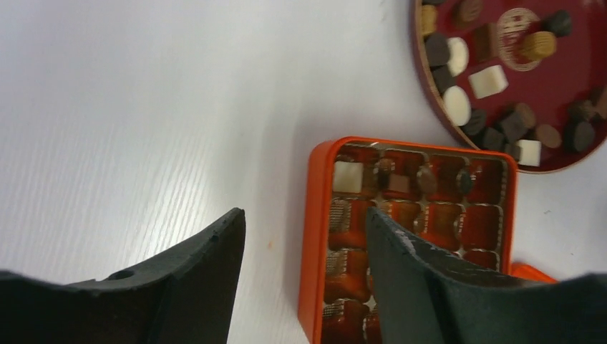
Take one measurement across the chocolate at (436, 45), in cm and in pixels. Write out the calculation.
Actual size ≈ 3.2 cm
Opposite edges: (434, 33), (440, 65)
Apparent size = √((440 - 434)² + (65 - 33)²) = 33 px
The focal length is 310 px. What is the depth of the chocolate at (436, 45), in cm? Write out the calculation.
Depth = focal length × actual size / apparent size = 310 × 3.2 / 33 = 30.1 cm
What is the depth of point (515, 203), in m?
0.282
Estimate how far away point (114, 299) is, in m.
0.046
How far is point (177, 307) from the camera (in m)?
0.067
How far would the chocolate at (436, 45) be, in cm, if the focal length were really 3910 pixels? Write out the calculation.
Depth = focal length × actual size / apparent size = 3910 × 3.2 / 33 = 379.2 cm
